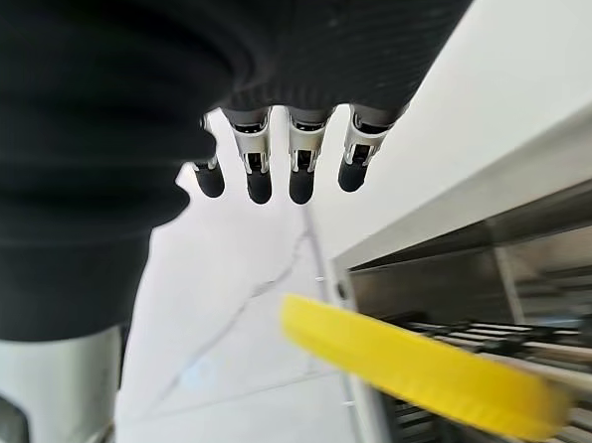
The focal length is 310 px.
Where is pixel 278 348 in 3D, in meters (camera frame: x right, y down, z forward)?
(-0.030, 0.216, 0.517)

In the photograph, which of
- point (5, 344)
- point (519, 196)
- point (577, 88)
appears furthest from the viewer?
point (519, 196)

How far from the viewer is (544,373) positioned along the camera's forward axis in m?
0.141

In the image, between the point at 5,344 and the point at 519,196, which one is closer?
the point at 5,344

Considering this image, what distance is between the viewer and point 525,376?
0.140 m

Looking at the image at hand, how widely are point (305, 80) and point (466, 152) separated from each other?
0.121 m

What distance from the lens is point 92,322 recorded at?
0.050 metres

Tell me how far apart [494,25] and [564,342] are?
16.2cm

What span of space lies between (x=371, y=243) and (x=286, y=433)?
0.379m

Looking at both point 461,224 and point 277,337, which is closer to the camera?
point 461,224

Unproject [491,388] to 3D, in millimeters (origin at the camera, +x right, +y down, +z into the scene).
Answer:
(85, 73, 137)

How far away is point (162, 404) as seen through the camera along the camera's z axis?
0.455 meters

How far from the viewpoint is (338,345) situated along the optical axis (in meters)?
0.168

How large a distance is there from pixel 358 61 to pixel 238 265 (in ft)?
1.639

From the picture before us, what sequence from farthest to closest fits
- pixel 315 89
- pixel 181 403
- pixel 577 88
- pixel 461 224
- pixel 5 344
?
pixel 181 403 > pixel 461 224 > pixel 577 88 > pixel 315 89 > pixel 5 344

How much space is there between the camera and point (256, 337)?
0.516 metres

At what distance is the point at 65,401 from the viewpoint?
50 mm

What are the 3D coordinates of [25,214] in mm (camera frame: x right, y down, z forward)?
(-37, -1, 40)

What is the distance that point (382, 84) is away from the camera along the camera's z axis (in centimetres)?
7.8

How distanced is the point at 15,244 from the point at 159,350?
51.5 centimetres

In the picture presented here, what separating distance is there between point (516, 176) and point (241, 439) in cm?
52.6

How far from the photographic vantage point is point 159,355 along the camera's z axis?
476mm

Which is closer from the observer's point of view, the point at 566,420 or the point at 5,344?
the point at 5,344
